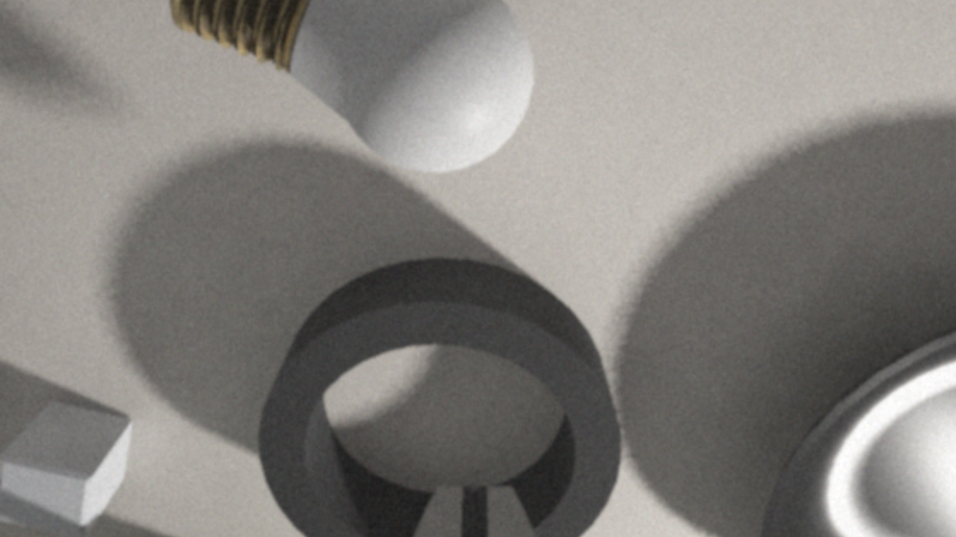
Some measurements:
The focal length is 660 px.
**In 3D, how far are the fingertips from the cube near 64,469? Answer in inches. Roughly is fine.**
5 inches

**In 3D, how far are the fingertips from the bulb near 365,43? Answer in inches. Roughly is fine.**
4 inches

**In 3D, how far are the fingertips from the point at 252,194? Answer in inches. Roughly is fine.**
4 inches

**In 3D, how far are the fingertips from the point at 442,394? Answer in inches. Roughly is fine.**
2 inches

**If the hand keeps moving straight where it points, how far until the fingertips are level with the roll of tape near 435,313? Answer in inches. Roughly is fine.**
1 inch

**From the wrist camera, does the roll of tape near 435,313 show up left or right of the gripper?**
Left

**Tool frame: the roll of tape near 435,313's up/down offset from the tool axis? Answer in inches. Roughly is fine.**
Up: 1 inch

